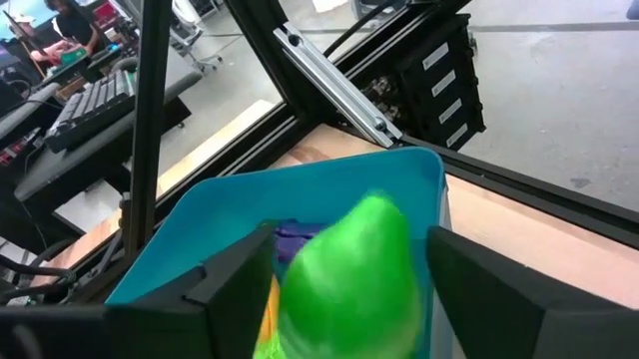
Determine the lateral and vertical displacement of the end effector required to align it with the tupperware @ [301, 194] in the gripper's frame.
2.6 cm left, 3.4 cm down
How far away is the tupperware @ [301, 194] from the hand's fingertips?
12.5 cm
